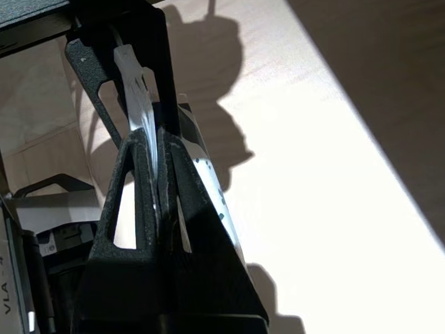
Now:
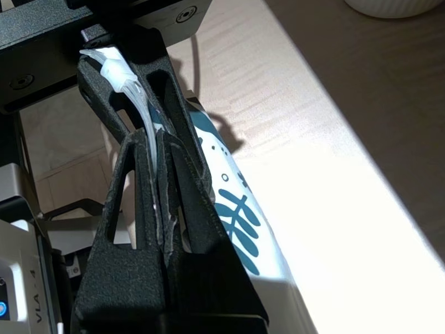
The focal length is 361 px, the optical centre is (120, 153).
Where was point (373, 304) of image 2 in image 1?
[372, 300]
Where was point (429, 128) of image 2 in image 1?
[438, 104]
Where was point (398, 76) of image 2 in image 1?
[405, 44]
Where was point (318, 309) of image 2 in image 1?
[312, 306]
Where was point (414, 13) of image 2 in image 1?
out of view
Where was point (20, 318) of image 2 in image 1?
out of view
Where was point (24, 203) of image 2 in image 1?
out of view
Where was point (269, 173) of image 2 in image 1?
[260, 153]
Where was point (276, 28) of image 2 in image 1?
out of view
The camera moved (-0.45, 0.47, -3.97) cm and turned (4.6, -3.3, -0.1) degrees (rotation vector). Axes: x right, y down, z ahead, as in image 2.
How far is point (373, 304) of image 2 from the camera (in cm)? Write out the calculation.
In image 1: (372, 300)
Lens distortion: small
Corrected for the turn = (372, 300) rotated by (-4.6, 3.3, 0.1) degrees = (415, 343)
Shift in x = 415 - 373 = 42 px
Pixels from centre = 415 - 120 = 295 px
Depth = (focal length * move right - pixels from centre * move ahead) / shift = (361 * (-0.45) - 295 * (-3.97)) / 42 = (-162.45 - (-1171.15)) / 42 = 1008.7 / 42 = 24.0 cm
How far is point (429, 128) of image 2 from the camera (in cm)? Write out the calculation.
In image 1: (438, 104)
Lens distortion: too large to triangulate
Estimated depth: about 27.5 cm
